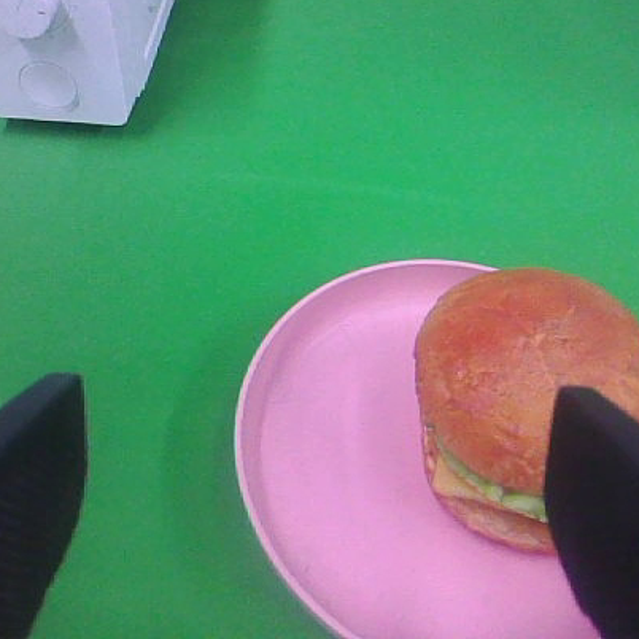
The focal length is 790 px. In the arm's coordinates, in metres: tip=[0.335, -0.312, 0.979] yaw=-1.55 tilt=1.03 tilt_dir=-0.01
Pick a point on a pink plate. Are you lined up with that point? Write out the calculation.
Pink plate: at (326, 471)
Where the gripper would land if lowered straight down: below the picture
Error right in the picture ≈ 0.020 m
Error up in the picture ≈ 0.091 m
Picture right, in the arm's axes = (cos(yaw), sin(yaw)) = (cos(-1.55), sin(-1.55)) = (0.021, -1.000)
Picture up, in the arm's axes = (-sin(yaw), cos(yaw)) = (1.000, 0.021)
Move = error right · picture right + error up · picture up = 0.020 · (0.021, -1.000) + 0.091 · (1.000, 0.021) = (0.091, -0.018) m
Target = tip + move = (0.335, -0.312) + (0.091, -0.018) = (0.426, -0.330) m
Length of the move = √(0.091² + (-0.018)²) = 0.093 m
Lined up (within 0.02 m)? 0.093 ≥ 0.02, so no
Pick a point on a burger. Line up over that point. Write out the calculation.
Burger: at (536, 409)
Where the gripper would land if lowered straight down: below the picture
Error right in the picture ≈ 0.094 m
Error up in the picture ≈ 0.083 m
Picture right, in the arm's axes = (cos(yaw), sin(yaw)) = (cos(-1.55), sin(-1.55)) = (0.021, -1.000)
Picture up, in the arm's axes = (-sin(yaw), cos(yaw)) = (1.000, 0.021)
Move = error right · picture right + error up · picture up = 0.094 · (0.021, -1.000) + 0.083 · (1.000, 0.021) = (0.085, -0.092) m
Target = tip + move = (0.335, -0.312) + (0.085, -0.092) = (0.420, -0.404) m
Length of the move = √(0.085² + (-0.092)²) = 0.125 m
Lined up to begin with (within 0.02 m)? 0.125 ≥ 0.02, so no
